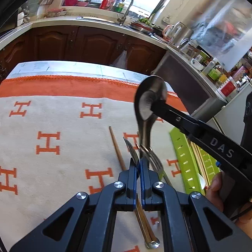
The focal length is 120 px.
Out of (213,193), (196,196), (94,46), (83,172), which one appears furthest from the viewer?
(94,46)

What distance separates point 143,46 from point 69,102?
85.6 cm

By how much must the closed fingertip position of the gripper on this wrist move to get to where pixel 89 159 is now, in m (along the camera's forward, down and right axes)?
(0.063, 0.015, -0.073)

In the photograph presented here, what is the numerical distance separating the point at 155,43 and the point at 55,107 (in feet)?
3.052

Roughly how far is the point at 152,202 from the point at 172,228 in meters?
0.026

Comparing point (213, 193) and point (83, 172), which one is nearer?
point (213, 193)

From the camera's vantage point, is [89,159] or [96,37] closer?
[89,159]

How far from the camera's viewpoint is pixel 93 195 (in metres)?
0.072

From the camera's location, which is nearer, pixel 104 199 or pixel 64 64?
pixel 104 199

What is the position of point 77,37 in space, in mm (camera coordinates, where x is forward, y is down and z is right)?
(594, -599, -341)

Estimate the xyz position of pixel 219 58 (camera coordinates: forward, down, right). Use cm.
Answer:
(60.1, -54.6, 71.4)

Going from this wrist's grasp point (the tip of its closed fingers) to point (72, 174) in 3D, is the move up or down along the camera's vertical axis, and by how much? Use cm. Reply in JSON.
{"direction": "down", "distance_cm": 3.4}

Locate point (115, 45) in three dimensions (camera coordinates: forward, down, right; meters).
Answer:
(0.745, -0.601, -0.094)

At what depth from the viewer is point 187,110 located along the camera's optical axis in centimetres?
72.0

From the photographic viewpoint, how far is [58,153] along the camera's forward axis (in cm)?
17.4

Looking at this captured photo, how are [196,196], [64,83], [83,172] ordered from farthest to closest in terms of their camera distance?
[64,83], [83,172], [196,196]

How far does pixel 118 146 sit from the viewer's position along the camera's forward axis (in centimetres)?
22.6

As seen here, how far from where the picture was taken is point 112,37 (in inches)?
26.90

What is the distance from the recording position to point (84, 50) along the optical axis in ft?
2.294

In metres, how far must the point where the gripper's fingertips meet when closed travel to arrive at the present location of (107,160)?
0.088

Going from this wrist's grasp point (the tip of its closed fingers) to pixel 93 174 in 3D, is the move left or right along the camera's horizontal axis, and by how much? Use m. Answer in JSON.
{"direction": "left", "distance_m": 0.065}

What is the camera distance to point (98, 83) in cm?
31.2

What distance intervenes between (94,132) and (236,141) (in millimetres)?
691

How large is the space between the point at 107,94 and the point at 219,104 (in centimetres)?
67.2

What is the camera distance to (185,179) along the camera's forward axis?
8.89 inches

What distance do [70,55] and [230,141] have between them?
0.951 metres

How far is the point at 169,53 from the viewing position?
32.04 inches
